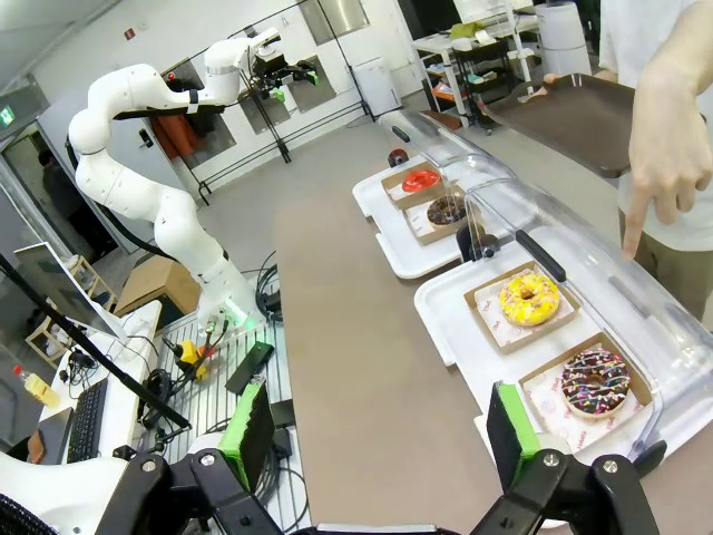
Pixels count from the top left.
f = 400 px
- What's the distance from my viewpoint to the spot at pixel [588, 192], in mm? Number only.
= 2049
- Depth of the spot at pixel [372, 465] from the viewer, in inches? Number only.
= 20.5
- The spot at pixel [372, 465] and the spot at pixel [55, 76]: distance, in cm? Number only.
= 501.3
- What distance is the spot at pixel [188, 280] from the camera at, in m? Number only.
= 2.872
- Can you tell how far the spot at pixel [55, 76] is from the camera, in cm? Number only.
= 319.2
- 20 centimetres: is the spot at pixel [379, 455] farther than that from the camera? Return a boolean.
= true
